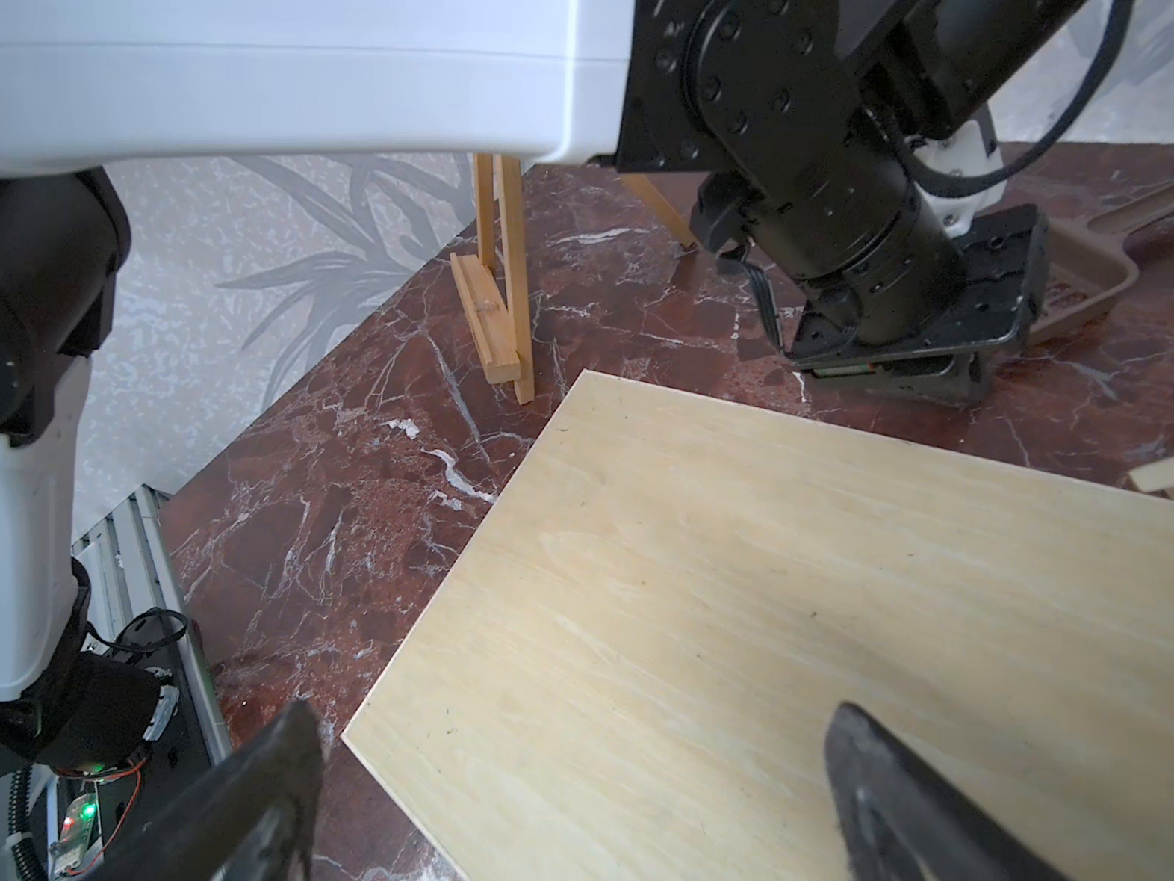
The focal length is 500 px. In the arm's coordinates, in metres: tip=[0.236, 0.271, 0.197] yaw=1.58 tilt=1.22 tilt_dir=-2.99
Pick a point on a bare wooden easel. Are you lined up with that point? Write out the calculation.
Bare wooden easel: pixel (497, 315)
Where the gripper would land if lowered straight down: (716, 833)
Offset right in the image ≈ -0.120 m
Offset up in the image ≈ 0.342 m
Image right, in the arm's axes = (cos(yaw), sin(yaw)) = (cos(1.58), sin(1.58)) = (-0.009, 1.000)
Image up, in the arm's axes = (-sin(yaw), cos(yaw)) = (-1.000, -0.009)
Move = offset right × image right + offset up × image up = -0.120 × (-0.009, 1.000) + 0.342 × (-1.000, -0.009) = (-0.341, -0.123) m
New position = tip + move = (0.236, 0.271) + (-0.341, -0.123) = (-0.105, 0.148) m
Distance to move = √((-0.341)² + (-0.123)²) = 0.363 m
Lined up (within 0.02 m)? 0.363 ≥ 0.02, so no
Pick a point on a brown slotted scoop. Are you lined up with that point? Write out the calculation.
Brown slotted scoop: pixel (1094, 272)
Where the gripper would land if lowered straight down: (716, 833)
Offset right in the image ≈ 0.271 m
Offset up in the image ≈ 0.248 m
Image right, in the arm's axes = (cos(yaw), sin(yaw)) = (cos(1.58), sin(1.58)) = (-0.009, 1.000)
Image up, in the arm's axes = (-sin(yaw), cos(yaw)) = (-1.000, -0.009)
Move = offset right × image right + offset up × image up = 0.271 × (-0.009, 1.000) + 0.248 × (-1.000, -0.009) = (-0.250, 0.269) m
New position = tip + move = (0.236, 0.271) + (-0.250, 0.269) = (-0.014, 0.540) m
Distance to move = √((-0.250)² + 0.269²) = 0.367 m
Lined up (within 0.02 m)? 0.367 ≥ 0.02, so no
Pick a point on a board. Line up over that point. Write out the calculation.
Board: pixel (721, 568)
Where the gripper would land if lowered straight down: (716, 833)
Offset right in the image ≈ 0.023 m
Offset up in the image ≈ 0.115 m
Image right, in the arm's axes = (cos(yaw), sin(yaw)) = (cos(1.58), sin(1.58)) = (-0.009, 1.000)
Image up, in the arm's axes = (-sin(yaw), cos(yaw)) = (-1.000, -0.009)
Move = offset right × image right + offset up × image up = 0.023 × (-0.009, 1.000) + 0.115 × (-1.000, -0.009) = (-0.115, 0.022) m
New position = tip + move = (0.236, 0.271) + (-0.115, 0.022) = (0.121, 0.293) m
Distance to move = √((-0.115)² + 0.022²) = 0.117 m
Already lined up (within 0.02 m)? 0.117 ≥ 0.02, so no
